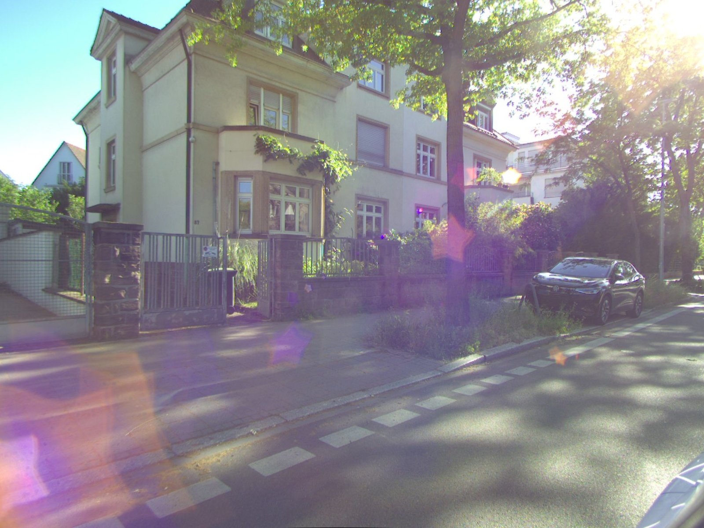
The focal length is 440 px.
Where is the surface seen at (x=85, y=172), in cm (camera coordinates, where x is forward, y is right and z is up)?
(2151, -1343, 442)

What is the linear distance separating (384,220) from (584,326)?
434 inches

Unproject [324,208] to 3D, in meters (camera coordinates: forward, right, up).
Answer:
(15.91, -0.99, 1.94)

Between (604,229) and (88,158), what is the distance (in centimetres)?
2885

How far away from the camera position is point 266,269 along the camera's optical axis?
31.7 ft

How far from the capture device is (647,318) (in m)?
12.0

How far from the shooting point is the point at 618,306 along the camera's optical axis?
37.7 ft

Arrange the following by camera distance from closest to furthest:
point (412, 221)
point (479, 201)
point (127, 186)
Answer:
point (127, 186) → point (412, 221) → point (479, 201)

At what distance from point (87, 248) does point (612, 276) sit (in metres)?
11.7

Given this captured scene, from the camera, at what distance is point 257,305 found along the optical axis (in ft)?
34.2

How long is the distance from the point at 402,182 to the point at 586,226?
13748mm

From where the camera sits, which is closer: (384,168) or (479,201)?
(384,168)

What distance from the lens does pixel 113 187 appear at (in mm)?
16070

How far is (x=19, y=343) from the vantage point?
20.9 ft

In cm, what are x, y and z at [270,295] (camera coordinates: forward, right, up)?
(931, -174, -64)

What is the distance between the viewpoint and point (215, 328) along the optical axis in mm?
7855

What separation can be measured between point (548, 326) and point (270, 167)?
8.84 metres

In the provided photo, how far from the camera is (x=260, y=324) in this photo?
852 cm

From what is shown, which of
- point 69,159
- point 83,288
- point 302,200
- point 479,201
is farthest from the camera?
point 69,159

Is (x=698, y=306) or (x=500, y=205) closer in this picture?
(x=698, y=306)

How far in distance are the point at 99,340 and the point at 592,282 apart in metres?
10.6

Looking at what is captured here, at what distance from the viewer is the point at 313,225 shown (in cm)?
1481

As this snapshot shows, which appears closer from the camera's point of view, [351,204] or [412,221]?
[351,204]
